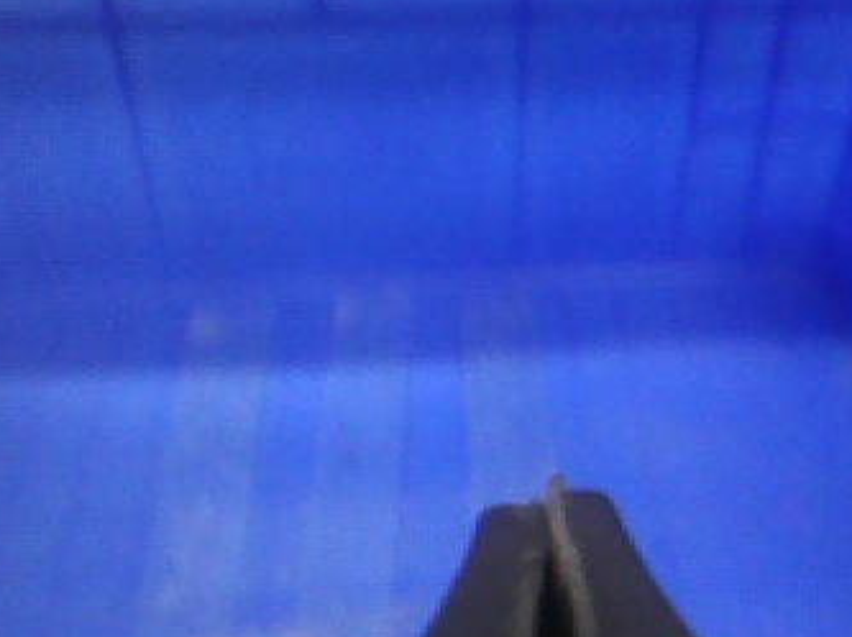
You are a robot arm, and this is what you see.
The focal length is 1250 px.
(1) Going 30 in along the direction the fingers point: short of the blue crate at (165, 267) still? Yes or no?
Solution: No.
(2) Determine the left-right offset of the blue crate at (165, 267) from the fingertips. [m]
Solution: left: 0.140
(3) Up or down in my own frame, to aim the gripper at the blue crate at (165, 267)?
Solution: down
